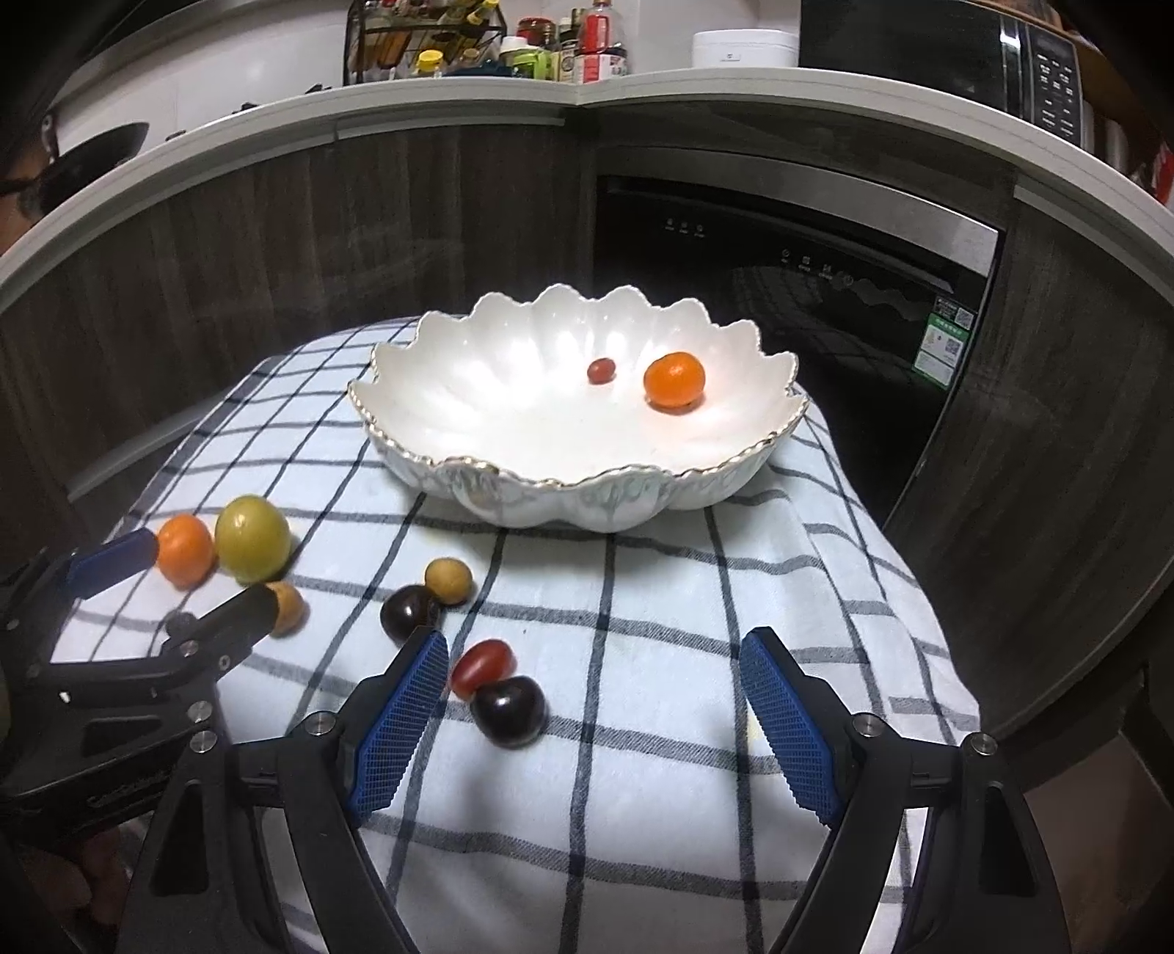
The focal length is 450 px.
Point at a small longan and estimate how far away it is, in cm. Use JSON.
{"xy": [447, 579], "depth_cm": 19.7}
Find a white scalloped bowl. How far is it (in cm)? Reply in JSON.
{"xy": [469, 470], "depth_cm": 17.2}
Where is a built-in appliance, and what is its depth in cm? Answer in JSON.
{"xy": [807, 257], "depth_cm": 40.5}
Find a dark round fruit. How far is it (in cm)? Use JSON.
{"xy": [509, 710], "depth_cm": 14.8}
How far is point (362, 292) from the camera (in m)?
0.542
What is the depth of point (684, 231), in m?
0.525
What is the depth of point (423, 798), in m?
0.134
